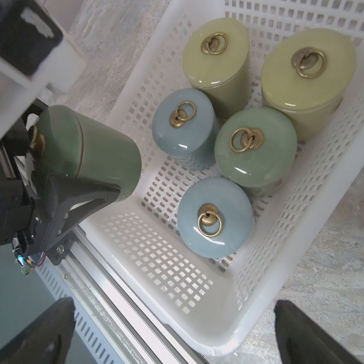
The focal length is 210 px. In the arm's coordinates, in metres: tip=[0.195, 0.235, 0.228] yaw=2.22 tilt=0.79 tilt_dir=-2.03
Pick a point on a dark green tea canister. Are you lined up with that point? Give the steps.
Dark green tea canister: at (96, 151)
Going straight down, the gripper lands at: (240, 261)
Gap right in the image ≈ -0.096 m
Gap up in the image ≈ 0.099 m
Image right, in the arm's axes = (cos(yaw), sin(yaw)) = (cos(2.22), sin(2.22)) = (-0.605, 0.797)
Image up, in the arm's axes = (-sin(yaw), cos(yaw)) = (-0.797, -0.605)
Move = gap right × image right + gap up × image up = -0.096 × (-0.605, 0.797) + 0.099 × (-0.797, -0.605) = (-0.021, -0.136) m
Target = tip + move = (0.195, 0.235) + (-0.021, -0.136) = (0.174, 0.099) m
Distance to move = √((-0.021)² + (-0.136)²) = 0.138 m
Lined up (within 0.02 m)? 0.138 ≥ 0.02, so no
